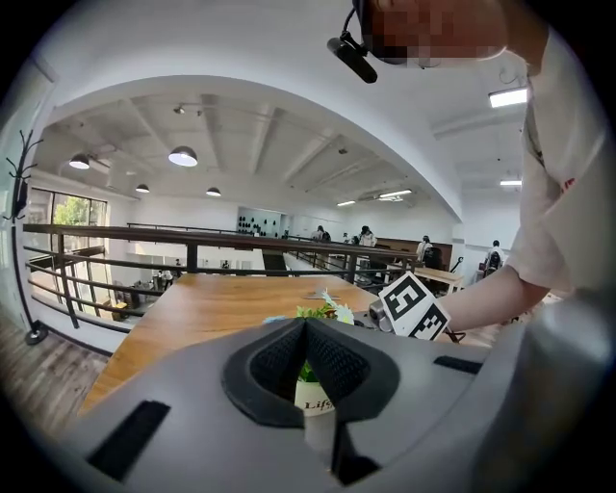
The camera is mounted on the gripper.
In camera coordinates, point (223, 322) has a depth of 0.36 meters.
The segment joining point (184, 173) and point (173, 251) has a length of 3.20 meters.
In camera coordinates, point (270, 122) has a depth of 2.88 meters.
